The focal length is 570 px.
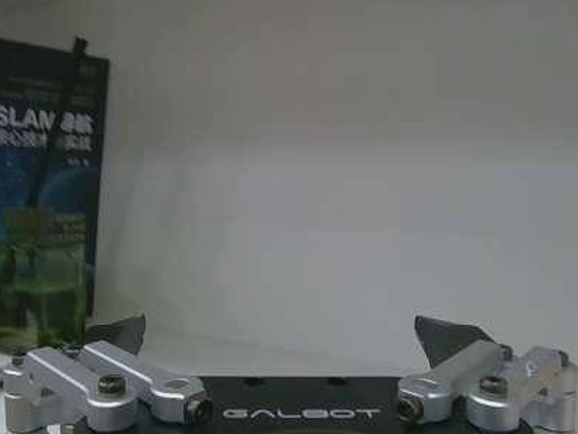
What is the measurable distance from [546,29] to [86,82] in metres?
0.384

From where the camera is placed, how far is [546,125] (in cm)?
36.7

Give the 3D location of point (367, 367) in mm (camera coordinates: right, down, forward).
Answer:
(58, 112, 430)

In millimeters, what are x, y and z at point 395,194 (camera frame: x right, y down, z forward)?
(76, -17, 415)

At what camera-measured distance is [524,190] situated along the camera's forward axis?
37.6 cm

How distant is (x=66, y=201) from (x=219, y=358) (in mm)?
213

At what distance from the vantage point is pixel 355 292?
0.434 metres

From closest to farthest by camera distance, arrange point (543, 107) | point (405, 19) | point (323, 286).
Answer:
1. point (543, 107)
2. point (405, 19)
3. point (323, 286)

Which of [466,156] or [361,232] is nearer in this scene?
[466,156]

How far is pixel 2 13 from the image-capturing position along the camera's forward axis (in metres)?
0.604

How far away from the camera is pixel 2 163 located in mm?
466

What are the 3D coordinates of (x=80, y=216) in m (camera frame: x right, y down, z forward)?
(-0.199, -0.001, 0.535)

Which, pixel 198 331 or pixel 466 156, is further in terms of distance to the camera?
pixel 198 331

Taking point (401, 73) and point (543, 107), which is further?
point (401, 73)

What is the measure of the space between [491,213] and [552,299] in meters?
0.065

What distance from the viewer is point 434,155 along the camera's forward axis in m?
0.401

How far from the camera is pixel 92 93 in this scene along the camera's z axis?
0.526 meters

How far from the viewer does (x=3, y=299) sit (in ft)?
1.440

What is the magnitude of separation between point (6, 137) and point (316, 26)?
27.5 centimetres

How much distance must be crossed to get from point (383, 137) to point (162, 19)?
0.237m

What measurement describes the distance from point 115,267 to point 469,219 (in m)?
0.332

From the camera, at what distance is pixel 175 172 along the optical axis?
0.508 metres

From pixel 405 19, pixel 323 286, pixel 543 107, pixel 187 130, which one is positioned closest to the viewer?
pixel 543 107
